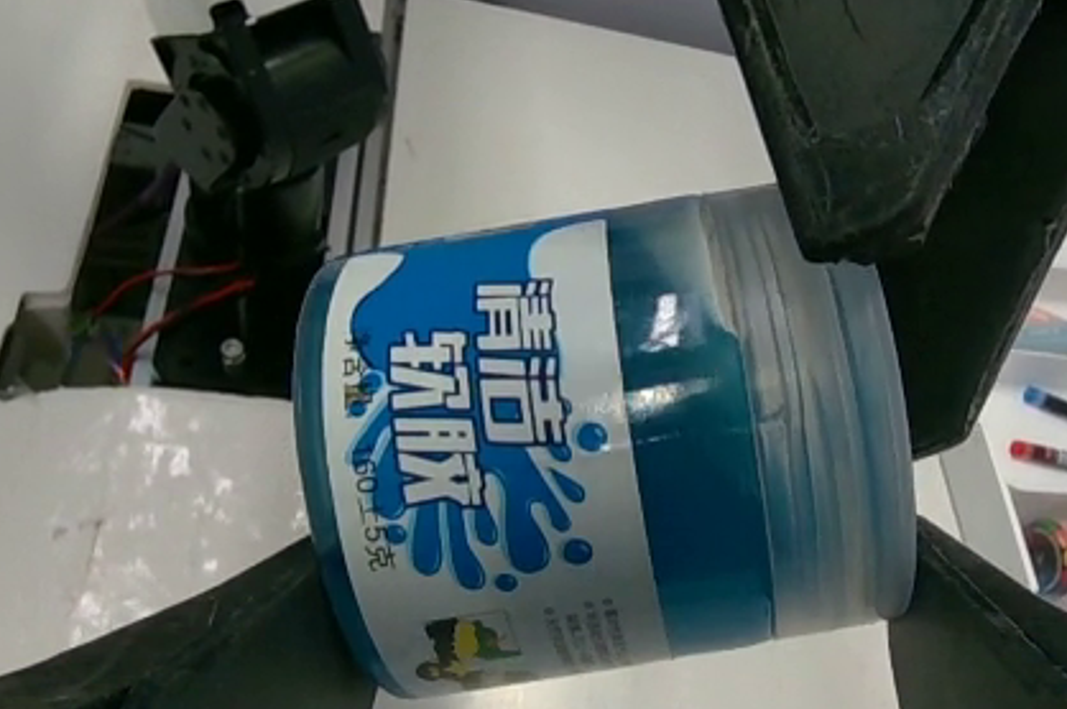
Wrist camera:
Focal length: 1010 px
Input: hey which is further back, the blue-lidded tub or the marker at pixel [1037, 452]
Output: the marker
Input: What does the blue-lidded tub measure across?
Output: 6.8 centimetres
